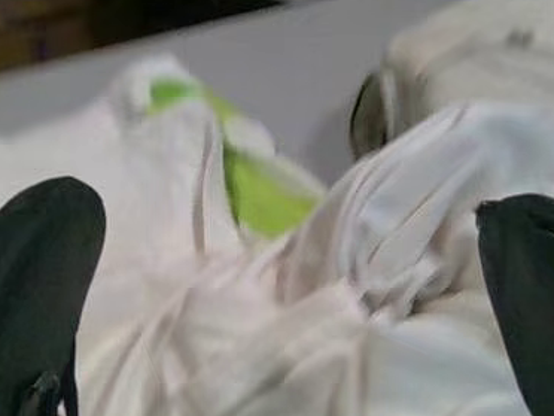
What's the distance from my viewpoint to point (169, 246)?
327 mm
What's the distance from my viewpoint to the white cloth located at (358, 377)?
173 mm
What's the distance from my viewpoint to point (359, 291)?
196 mm
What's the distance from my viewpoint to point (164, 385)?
196 mm
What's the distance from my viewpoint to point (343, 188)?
225 mm
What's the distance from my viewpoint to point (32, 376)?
73 mm
